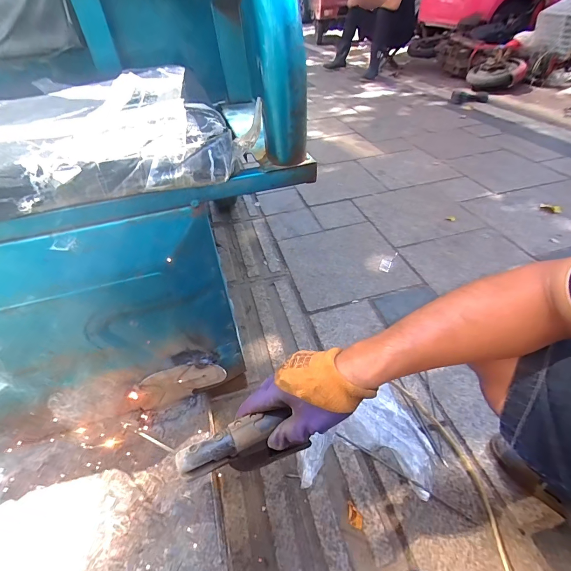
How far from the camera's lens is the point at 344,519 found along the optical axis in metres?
0.591

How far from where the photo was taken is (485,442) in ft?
2.191

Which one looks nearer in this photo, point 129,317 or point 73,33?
point 129,317

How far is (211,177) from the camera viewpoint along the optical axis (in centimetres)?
30.1

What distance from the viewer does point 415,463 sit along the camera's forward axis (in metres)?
0.646

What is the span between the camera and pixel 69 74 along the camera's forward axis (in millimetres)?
516

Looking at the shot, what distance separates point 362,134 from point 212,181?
205.6cm

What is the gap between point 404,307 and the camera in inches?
38.05

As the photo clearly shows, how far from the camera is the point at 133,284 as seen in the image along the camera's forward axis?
0.343 meters

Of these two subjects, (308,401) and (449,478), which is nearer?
(308,401)

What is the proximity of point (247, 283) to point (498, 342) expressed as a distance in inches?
33.39

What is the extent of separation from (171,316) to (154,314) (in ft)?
0.066

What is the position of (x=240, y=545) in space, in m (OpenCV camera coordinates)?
(-0.080, 0.469, 0.572)

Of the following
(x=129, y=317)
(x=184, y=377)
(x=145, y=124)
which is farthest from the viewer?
(x=184, y=377)

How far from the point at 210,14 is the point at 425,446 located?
0.865 m

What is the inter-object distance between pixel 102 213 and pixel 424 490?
28.09 inches

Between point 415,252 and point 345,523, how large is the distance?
2.866 feet

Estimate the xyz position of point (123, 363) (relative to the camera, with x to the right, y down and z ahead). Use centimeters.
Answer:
(-21.3, 10.2, 41.7)

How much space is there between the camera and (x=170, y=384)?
1.533 ft

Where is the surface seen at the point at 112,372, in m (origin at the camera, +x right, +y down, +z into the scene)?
(-0.228, 0.114, 0.418)

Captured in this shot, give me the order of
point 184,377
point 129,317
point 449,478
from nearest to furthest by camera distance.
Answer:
point 129,317
point 184,377
point 449,478

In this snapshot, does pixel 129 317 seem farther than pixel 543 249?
No

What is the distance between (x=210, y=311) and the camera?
0.416 metres
